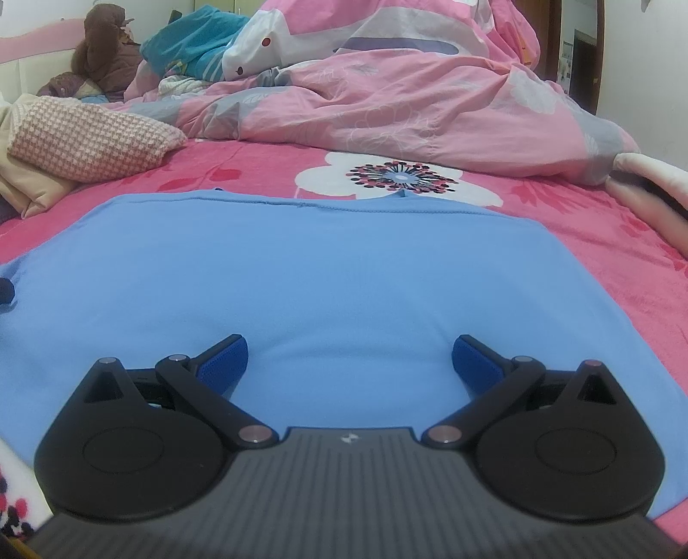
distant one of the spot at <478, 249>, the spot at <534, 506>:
the spot at <478, 249>
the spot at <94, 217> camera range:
261 millimetres
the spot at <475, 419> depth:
60 millimetres
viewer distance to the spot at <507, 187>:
396 millimetres
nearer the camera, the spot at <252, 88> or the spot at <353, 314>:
the spot at <353, 314>
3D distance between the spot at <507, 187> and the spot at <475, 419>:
410 millimetres
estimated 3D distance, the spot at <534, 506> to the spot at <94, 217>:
388 millimetres
